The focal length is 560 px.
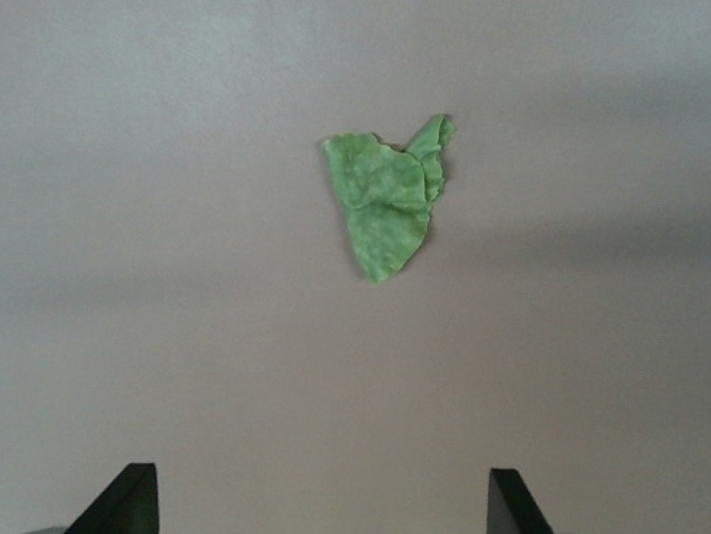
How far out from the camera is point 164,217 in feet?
1.538

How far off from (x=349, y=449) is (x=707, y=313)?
32.7 centimetres

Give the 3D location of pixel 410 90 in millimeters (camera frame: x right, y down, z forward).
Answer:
(40, -130, 415)

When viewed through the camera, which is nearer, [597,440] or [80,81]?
[80,81]

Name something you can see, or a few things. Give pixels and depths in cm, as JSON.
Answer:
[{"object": "lettuce", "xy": [388, 198], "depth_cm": 42.9}]

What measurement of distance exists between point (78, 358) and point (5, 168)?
0.179 meters

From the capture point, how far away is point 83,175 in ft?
1.525

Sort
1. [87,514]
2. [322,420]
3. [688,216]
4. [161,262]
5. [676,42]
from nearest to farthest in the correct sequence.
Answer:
[87,514], [676,42], [688,216], [161,262], [322,420]

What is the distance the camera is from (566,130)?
1.351ft

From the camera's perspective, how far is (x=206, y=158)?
44.9cm

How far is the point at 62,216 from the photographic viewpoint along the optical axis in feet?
1.570

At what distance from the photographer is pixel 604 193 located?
42.3 centimetres

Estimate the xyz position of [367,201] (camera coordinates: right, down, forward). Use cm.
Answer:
(0.9, -5.0, 43.2)

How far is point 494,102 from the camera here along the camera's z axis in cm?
41.1

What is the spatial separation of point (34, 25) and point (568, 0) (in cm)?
39.2

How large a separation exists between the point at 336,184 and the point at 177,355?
0.721 ft

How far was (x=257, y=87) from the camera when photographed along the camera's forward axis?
0.427m

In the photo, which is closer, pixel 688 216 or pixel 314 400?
pixel 688 216
